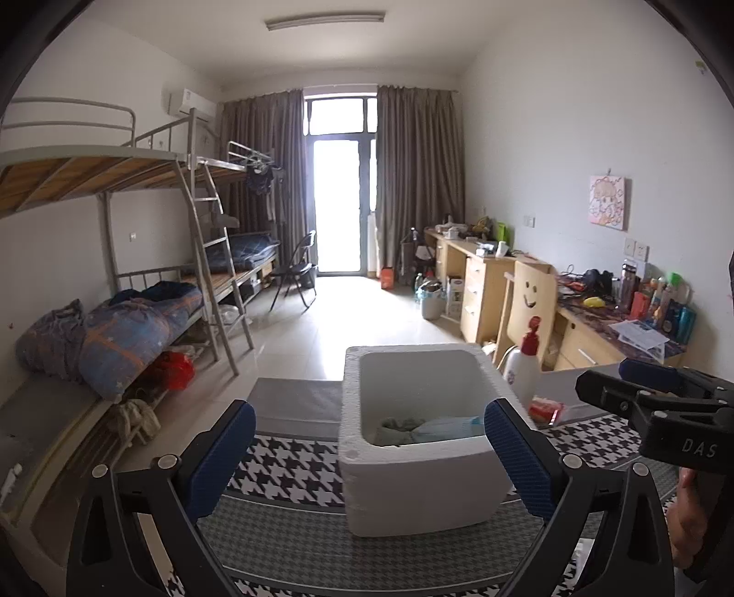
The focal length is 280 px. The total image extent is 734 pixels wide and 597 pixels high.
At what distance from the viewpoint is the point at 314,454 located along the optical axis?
1.222 ft

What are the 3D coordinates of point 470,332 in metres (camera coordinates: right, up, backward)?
(0.767, -0.092, -2.034)

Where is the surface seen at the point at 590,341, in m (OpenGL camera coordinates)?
(0.770, -0.072, -0.759)

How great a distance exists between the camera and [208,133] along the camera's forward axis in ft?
8.828

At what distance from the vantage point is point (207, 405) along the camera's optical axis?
1.440 m

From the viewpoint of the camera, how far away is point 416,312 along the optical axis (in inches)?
109.49

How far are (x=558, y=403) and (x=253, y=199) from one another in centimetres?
386.1

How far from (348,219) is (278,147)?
1.399 m

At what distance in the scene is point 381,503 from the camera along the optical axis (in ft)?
0.701

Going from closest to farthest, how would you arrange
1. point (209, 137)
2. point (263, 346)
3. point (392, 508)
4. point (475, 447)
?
point (475, 447) → point (392, 508) → point (263, 346) → point (209, 137)

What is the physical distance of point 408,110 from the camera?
113.17 inches

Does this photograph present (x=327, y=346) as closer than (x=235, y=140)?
Yes

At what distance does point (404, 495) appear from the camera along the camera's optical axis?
0.209 metres

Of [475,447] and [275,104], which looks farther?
[275,104]

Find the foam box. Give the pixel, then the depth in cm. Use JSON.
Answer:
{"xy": [413, 487], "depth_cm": 20.3}

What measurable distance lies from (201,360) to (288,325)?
0.863m

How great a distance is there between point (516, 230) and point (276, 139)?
120.12 inches

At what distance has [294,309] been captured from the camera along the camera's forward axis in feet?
9.298
